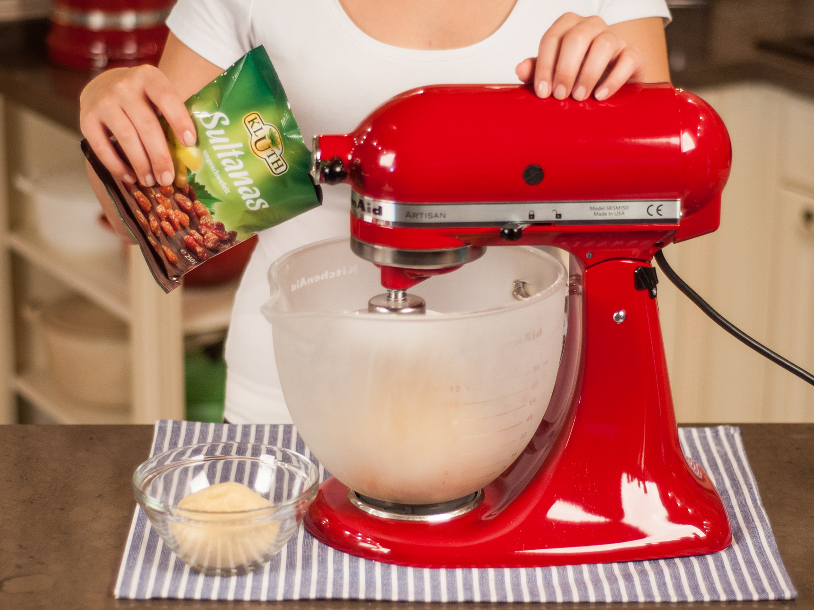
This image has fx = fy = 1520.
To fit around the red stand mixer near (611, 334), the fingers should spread 206mm.
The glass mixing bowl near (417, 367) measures 200mm across.
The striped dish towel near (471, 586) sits 1094mm from the camera.
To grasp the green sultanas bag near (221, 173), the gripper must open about 115mm.
